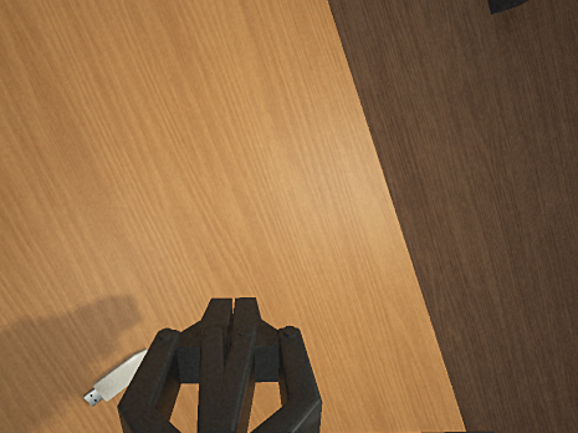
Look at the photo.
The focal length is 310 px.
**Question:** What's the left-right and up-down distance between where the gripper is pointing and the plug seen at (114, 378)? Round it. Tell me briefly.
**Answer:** Just 7 cm left and 5 cm down.

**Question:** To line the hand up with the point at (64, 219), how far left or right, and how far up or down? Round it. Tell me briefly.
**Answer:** Correction is 9 cm left and 3 cm up.

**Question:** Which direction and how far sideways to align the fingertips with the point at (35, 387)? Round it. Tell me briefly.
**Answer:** 10 cm left.

